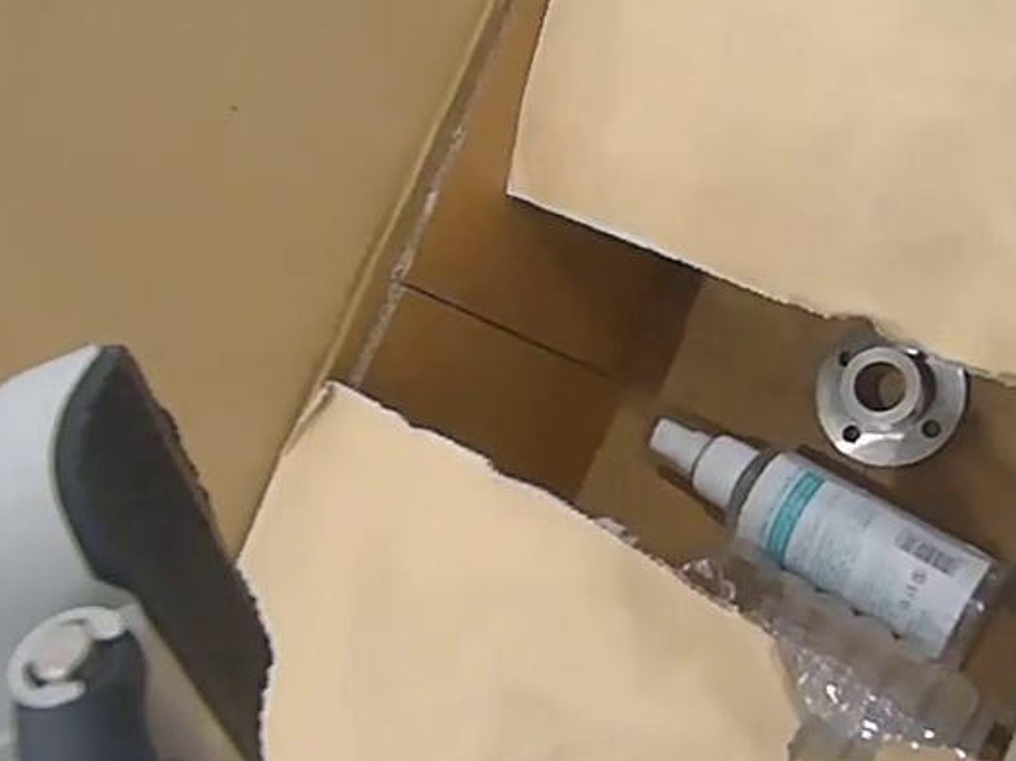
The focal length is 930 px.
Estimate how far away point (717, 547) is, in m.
0.358
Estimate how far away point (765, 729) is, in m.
0.194
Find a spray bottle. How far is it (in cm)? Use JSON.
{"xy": [839, 534], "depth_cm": 32.3}
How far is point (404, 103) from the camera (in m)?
0.270
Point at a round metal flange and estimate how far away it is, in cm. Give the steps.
Position in the image: (891, 402)
Edge pixels: (815, 382), (956, 429)
Span in the image = sqrt((956 - 815)^2 + (429 - 382)^2) = 149 px
Real span: about 5.5 cm
Depth = focal length * real span / span in the image = 930 * 5.5 / 149 = 34.3 cm
